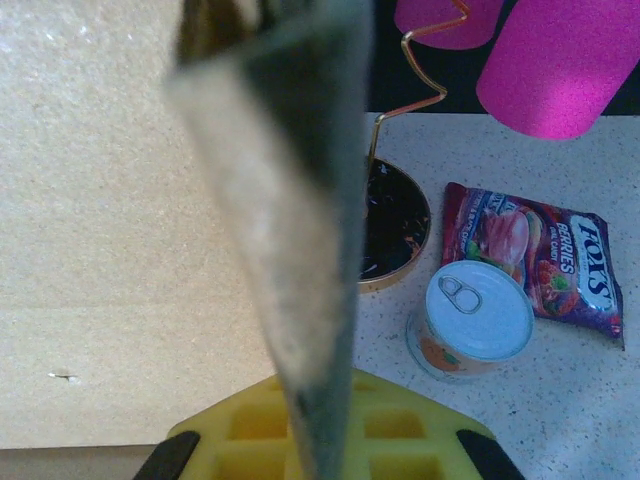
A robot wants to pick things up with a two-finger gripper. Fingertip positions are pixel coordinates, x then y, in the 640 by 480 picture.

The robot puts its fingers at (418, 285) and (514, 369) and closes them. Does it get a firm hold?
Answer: Yes

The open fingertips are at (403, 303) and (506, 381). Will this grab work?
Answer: Yes

